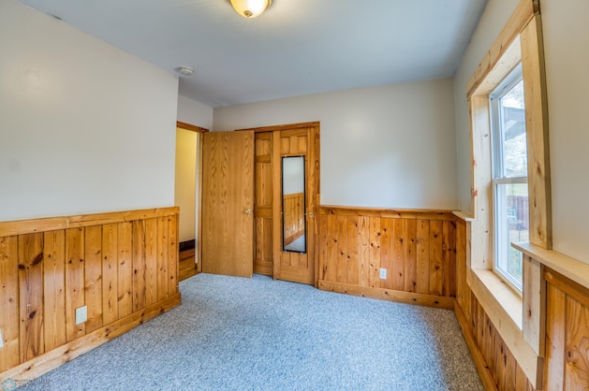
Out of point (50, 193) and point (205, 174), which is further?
point (205, 174)

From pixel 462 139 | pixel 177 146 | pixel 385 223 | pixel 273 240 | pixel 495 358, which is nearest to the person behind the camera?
pixel 495 358

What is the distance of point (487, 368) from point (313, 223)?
2092 mm

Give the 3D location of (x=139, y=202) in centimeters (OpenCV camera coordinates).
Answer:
(-151, 7, 234)

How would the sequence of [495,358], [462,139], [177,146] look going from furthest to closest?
1. [177,146]
2. [462,139]
3. [495,358]

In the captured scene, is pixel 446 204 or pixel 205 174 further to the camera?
pixel 205 174

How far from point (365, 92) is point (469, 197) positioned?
5.51 ft

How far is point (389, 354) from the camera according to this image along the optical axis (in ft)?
6.07

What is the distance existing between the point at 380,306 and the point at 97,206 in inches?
114

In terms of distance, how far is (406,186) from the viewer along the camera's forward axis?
277 centimetres

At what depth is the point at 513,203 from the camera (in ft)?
5.16

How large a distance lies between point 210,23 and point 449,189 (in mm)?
2779

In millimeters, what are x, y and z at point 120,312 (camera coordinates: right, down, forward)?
(-1552, 1047, 2150)

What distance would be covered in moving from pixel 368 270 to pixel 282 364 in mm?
1523

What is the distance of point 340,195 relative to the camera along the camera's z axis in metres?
3.05

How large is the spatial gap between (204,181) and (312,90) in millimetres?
2055

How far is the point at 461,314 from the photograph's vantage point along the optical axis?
2247mm

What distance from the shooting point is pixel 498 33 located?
55.6 inches

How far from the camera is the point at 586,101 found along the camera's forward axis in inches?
29.9

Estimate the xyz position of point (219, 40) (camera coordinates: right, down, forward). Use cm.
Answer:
(-64, -132, 203)

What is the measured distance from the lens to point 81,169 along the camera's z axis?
6.32ft

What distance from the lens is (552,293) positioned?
89cm

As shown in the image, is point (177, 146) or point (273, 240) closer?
point (273, 240)
